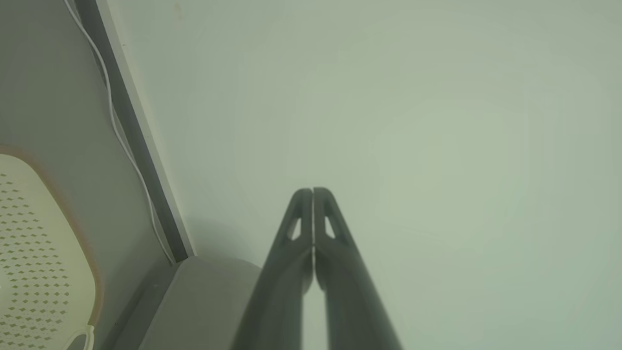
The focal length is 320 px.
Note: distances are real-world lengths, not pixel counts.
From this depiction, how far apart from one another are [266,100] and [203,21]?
204mm

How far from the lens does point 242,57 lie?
0.675m

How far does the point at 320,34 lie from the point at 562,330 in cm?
119.8

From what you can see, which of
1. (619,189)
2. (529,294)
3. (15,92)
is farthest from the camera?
(529,294)

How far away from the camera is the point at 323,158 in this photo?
78.4cm

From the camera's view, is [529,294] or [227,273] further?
[529,294]

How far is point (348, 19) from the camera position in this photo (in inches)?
24.40

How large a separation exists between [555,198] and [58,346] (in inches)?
40.82

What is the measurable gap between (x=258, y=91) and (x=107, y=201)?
424mm

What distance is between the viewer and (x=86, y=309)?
465 mm

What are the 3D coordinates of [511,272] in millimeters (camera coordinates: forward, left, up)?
(896, -585, -285)

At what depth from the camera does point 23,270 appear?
0.463 metres

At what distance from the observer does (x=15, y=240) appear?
1.452ft

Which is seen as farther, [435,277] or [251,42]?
[435,277]

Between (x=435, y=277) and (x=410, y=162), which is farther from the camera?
(x=435, y=277)

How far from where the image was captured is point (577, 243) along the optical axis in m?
0.812

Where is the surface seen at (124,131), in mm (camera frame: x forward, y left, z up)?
(774, 456, 107)

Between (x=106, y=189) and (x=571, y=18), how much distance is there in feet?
3.395

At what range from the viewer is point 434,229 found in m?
0.854

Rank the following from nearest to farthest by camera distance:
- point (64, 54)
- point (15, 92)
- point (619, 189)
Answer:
point (15, 92) → point (64, 54) → point (619, 189)

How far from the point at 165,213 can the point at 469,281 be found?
0.918m

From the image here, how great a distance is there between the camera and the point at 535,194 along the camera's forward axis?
76.6 centimetres

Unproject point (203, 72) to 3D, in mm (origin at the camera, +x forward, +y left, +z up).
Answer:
(699, 236, 227)
